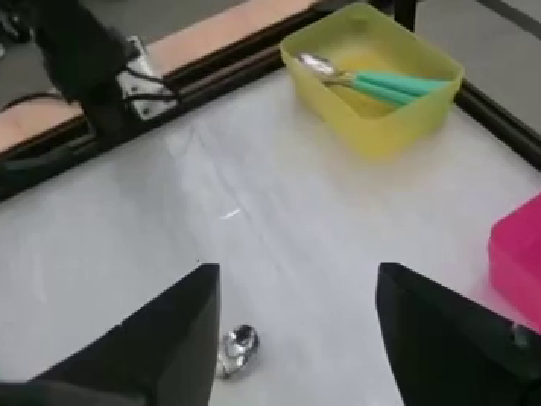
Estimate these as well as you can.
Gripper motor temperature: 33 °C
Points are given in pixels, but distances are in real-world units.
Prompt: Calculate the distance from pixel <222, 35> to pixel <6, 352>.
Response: 504 mm

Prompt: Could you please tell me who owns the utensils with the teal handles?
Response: Sorry, I can't tell from the photo.

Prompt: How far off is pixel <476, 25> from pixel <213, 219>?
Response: 1874 mm

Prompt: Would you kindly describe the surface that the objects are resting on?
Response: They are resting on a flat, whitish surface with a dark frame along its edges.

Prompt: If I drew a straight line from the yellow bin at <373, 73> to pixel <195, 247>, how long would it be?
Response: 284 mm

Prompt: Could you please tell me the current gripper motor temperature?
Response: It's 33 °C.

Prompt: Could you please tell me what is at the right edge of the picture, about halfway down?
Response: It is a bright pink container, only partly in view.

